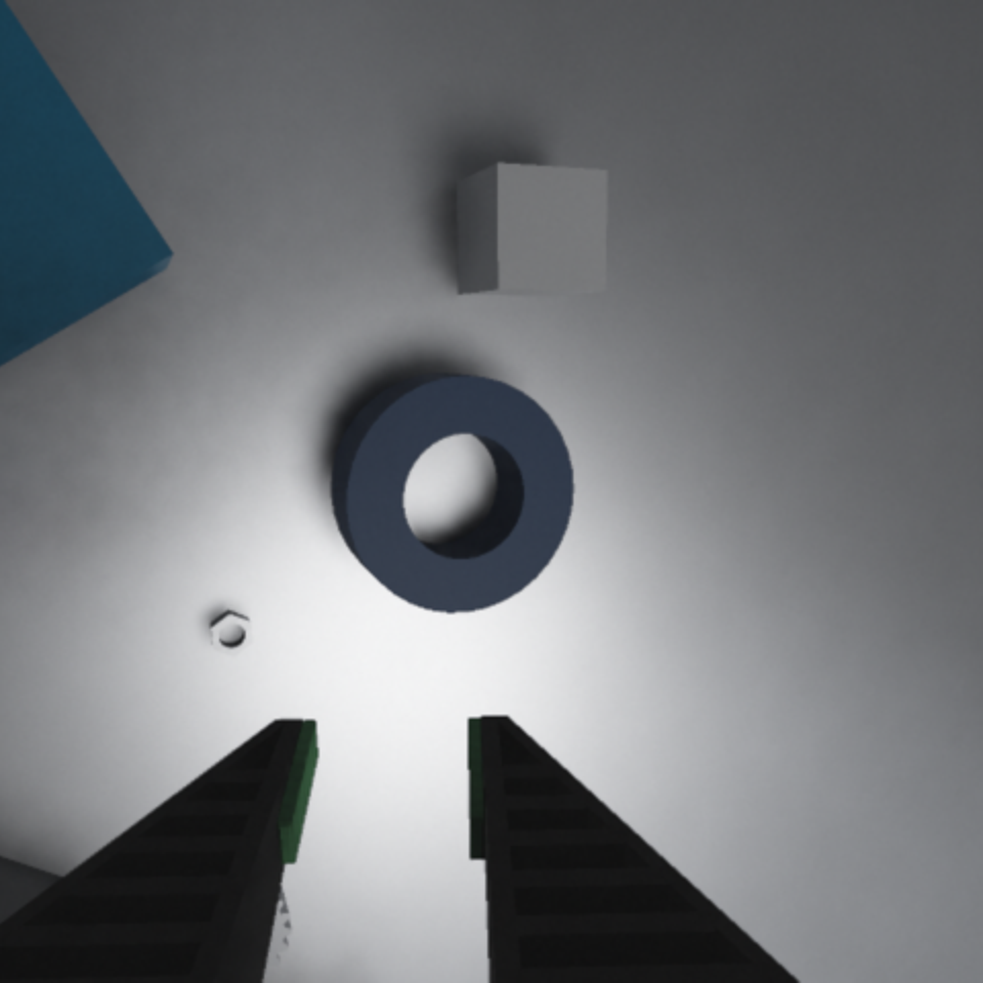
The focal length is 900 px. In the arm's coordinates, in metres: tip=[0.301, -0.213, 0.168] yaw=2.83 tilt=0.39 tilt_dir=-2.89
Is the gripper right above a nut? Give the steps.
Nut: at (240, 642)
Where the gripper would land: (286, 570)
Gap right in the picture ≈ -0.013 m
Gap up in the picture ≈ -0.017 m
Picture right, in the arm's axes = (cos(yaw), sin(yaw)) = (cos(2.83), sin(2.83)) = (-0.952, 0.307)
Picture up, in the arm's axes = (-sin(yaw), cos(yaw)) = (-0.307, -0.952)
Move = gap right * picture right + gap up * picture up = -0.013 * (-0.952, 0.307) + (-0.017) * (-0.307, -0.952) = (0.018, 0.012) m
Target = tip + move = (0.301, -0.213) + (0.018, 0.012) = (0.319, -0.201) m
Distance to move = sqrt(0.018^2 + 0.012^2) = 0.022 m
Lined up (within 0.02 m)? 0.022 >= 0.02, so no
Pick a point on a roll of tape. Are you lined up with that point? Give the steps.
Roll of tape: at (510, 519)
Where the gripper would land: (286, 570)
Gap right in the picture ≈ 0.057 m
Gap up in the picture ≈ 0.012 m
Picture right, in the arm's axes = (cos(yaw), sin(yaw)) = (cos(2.83), sin(2.83)) = (-0.952, 0.307)
Picture up, in the arm's axes = (-sin(yaw), cos(yaw)) = (-0.307, -0.952)
Move = gap right * picture right + gap up * picture up = 0.057 * (-0.952, 0.307) + 0.012 * (-0.307, -0.952) = (-0.058, 0.006) m
Target = tip + move = (0.301, -0.213) + (-0.058, 0.006) = (0.243, -0.207) m
Distance to move = sqrt((-0.058)^2 + 0.006^2) = 0.058 m
Lined up (within 0.02 m)? 0.058 >= 0.02, so no
